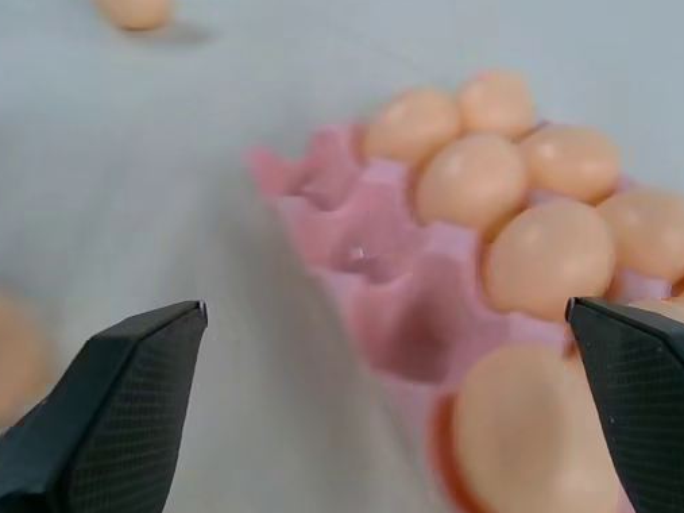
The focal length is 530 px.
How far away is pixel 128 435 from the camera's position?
0.224 ft

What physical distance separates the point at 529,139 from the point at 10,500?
0.219m

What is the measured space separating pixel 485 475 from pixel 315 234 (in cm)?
11.1

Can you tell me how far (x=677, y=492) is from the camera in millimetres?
67

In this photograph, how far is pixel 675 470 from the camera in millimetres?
67

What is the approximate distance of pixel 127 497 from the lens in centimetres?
6.7

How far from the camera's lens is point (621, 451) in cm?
8.2

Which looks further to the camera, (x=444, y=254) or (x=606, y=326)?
(x=444, y=254)

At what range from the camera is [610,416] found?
86 mm

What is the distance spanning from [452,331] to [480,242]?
35 mm

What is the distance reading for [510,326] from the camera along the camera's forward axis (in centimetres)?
16.5

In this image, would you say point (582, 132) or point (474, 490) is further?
point (582, 132)

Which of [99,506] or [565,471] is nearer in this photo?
[99,506]

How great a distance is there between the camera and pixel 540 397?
5.04 inches

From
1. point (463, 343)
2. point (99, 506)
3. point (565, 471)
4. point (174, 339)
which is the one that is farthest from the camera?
point (463, 343)

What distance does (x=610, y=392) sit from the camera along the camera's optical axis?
0.283 feet

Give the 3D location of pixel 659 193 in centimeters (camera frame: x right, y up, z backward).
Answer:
(11.6, 2.3, -19.0)

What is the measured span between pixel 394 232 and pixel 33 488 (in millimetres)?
161

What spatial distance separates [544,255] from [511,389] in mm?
56

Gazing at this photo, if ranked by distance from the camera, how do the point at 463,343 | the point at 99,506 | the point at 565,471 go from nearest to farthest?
1. the point at 99,506
2. the point at 565,471
3. the point at 463,343

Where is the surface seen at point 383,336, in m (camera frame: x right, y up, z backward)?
(0.014, -0.027, -0.180)

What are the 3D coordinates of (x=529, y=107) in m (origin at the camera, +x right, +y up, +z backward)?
(0.089, 0.071, -0.251)

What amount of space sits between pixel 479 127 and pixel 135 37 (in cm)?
24.6
